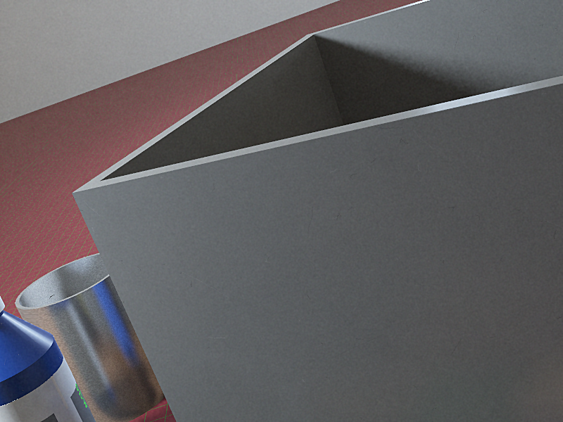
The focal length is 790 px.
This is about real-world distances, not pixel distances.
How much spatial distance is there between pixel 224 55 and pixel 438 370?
249.5cm

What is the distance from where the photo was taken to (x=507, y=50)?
54.3 centimetres

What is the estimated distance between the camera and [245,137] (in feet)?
1.585

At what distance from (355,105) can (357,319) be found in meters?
0.305

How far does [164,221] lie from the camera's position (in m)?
0.345

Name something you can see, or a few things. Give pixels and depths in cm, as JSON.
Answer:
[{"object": "mug", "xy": [93, 338], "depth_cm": 58.4}]

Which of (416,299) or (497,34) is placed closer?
(416,299)

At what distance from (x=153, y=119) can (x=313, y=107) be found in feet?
4.676

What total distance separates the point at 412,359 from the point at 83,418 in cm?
28.2

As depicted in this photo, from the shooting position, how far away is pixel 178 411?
39.5 centimetres

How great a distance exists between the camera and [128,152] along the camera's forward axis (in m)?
1.646

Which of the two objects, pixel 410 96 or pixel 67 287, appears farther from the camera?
pixel 67 287

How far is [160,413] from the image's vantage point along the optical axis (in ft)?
1.970

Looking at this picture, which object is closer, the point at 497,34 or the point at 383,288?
the point at 383,288

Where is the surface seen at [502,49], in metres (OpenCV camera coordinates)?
(0.152, -0.111, 0.544)

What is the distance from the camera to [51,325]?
579 millimetres

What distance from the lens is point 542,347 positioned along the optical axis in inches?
11.79

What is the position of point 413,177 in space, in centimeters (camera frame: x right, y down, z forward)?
(4.8, -1.2, 29.0)
